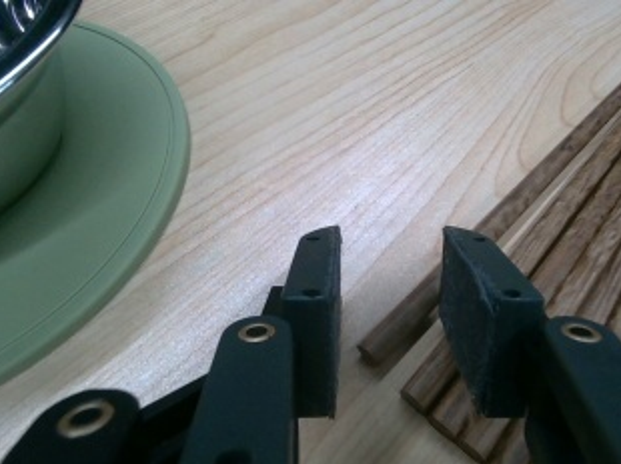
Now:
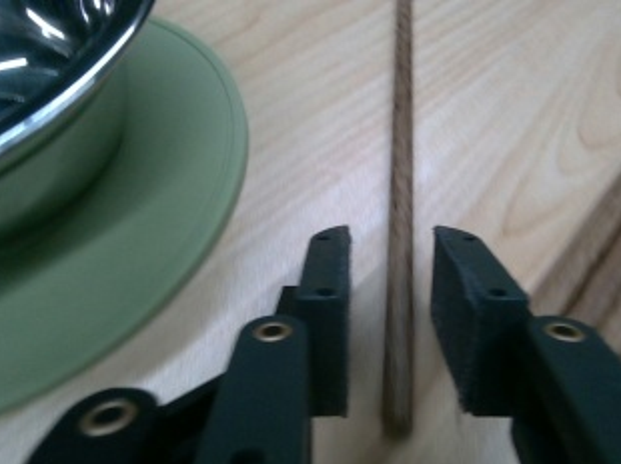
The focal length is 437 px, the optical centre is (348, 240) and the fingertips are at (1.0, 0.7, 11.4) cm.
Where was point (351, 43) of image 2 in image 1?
[302, 61]
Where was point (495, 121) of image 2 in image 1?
[437, 142]
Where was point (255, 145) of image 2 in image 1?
[196, 161]
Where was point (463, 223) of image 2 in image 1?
[395, 243]
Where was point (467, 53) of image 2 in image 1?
[417, 74]
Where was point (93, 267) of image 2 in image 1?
[10, 275]
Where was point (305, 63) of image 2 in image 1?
[254, 80]
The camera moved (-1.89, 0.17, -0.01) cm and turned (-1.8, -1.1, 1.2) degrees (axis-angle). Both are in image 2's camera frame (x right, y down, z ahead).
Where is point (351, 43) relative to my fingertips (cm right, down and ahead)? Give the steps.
Match in image 1: (302, 61)
Lens distortion: small
Corrected for the turn = (302, 61) rotated by (1.8, 1.1, -1.2) degrees = (306, 46)
Shift in x = 306 - 351 = -45 px
Pixels from centre = 306 - 348 = -42 px
Depth = (focal length * move right - pixels from centre * move ahead) / shift = (437 * (-1.89) - (-42) * (-0.01)) / (-45) = (-825.93 - 0.42) / (-45) = -826.35 / (-45) = 18.4 cm
Right of the camera = (x - centre x) * depth / focal length = (351 - 348) * 18.4 / 437 = 0.1 cm
Down from the camera = (y - centre y) * depth / focal length = (43 - 240) * 18.4 / 437 = -8.3 cm
Offset = (right, down, depth) - fingertips = (0.1, -8.3, 18.4) - (1.0, 0.7, 11.4) = (-0.9, -9.0, 7.0) cm
If I closed now, would that point be between the fingertips? no
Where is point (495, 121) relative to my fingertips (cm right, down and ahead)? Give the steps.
Match in image 1: (437, 142)
Lens distortion: small
Corrected for the turn = (437, 142) rotated by (1.8, 1.1, -1.2) degrees = (444, 125)
Shift in x = 444 - 495 = -51 px
Pixels from centre = 444 - 348 = 96 px
Depth = (focal length * move right - pixels from centre * move ahead) / shift = (437 * (-1.89) - 96 * (-0.01)) / (-51) = (-825.93 - (-0.96)) / (-51) = -824.97 / (-51) = 16.2 cm
Right of the camera = (x - centre x) * depth / focal length = (495 - 348) * 16.2 / 437 = 5.4 cm
Down from the camera = (y - centre y) * depth / focal length = (121 - 240) * 16.2 / 437 = -4.4 cm
Offset = (right, down, depth) - fingertips = (5.4, -4.4, 16.2) - (1.0, 0.7, 11.4) = (4.4, -5.1, 4.8) cm
If I closed now, would that point be between the fingertips? no
